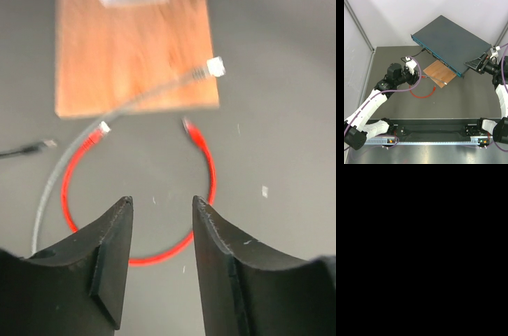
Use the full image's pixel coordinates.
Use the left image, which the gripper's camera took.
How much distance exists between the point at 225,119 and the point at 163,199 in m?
0.137

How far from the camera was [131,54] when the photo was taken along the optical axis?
1.263 ft

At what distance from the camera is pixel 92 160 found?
365mm

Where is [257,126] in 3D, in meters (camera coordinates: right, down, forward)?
(0.120, -0.056, 0.372)

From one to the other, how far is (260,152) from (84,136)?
0.238 metres

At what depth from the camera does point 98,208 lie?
35.2 cm

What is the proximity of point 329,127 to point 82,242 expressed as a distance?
38.3 cm

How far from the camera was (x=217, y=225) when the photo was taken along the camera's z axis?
10.4 cm

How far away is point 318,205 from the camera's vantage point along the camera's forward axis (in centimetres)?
35.0

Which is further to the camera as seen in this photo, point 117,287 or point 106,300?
point 117,287

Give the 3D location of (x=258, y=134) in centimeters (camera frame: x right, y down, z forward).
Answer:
(12.1, -4.6, 37.0)

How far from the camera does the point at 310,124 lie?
37.2 centimetres

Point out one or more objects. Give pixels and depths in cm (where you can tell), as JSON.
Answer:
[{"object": "thin red cable", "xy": [212, 183]}, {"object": "wooden board", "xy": [136, 56], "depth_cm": 38.4}, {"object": "grey cable", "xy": [52, 185]}]

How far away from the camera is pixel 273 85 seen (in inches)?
15.11

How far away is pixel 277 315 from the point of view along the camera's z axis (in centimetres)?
4.6

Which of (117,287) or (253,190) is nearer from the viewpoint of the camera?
(117,287)

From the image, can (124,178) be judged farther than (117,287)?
Yes

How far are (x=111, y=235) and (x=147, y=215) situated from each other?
0.848 ft
